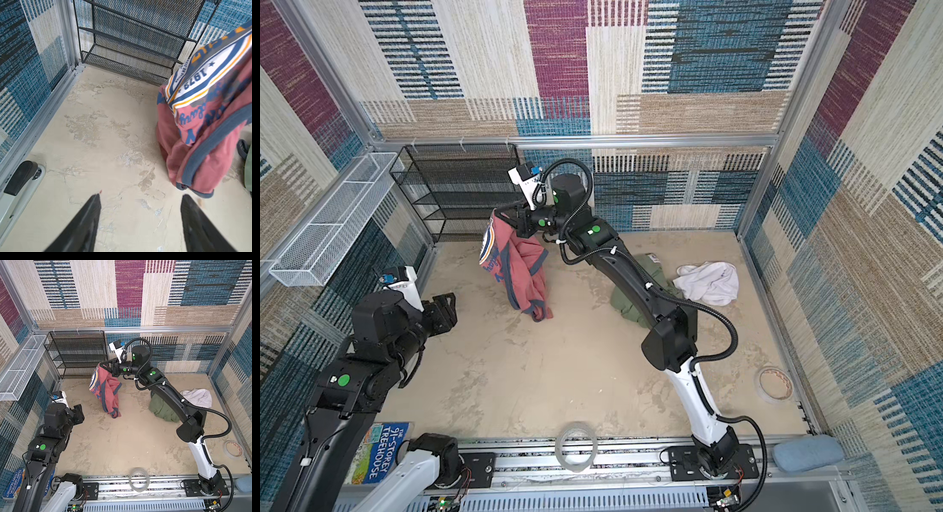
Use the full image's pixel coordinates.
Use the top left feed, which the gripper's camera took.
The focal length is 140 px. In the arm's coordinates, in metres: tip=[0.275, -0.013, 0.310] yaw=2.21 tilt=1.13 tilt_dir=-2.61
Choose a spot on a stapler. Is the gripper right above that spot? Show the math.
Stapler: at (11, 196)
Going straight down, the gripper lands at: (111, 227)
Error right in the picture ≈ -0.200 m
Error up in the picture ≈ 0.046 m
Picture right, in the arm's axes = (cos(yaw), sin(yaw)) = (cos(2.21), sin(2.21)) = (-0.597, 0.803)
Picture up, in the arm's axes = (-sin(yaw), cos(yaw)) = (-0.803, -0.597)
Move = error right * picture right + error up * picture up = -0.200 * (-0.597, 0.803) + 0.046 * (-0.803, -0.597) = (0.082, -0.188) m
Target = tip + move = (0.275, -0.013) + (0.082, -0.188) = (0.357, -0.201) m
Length of the move = sqrt(0.082^2 + (-0.188)^2) = 0.205 m
Lined up (within 0.02 m)? 0.205 >= 0.02, so no
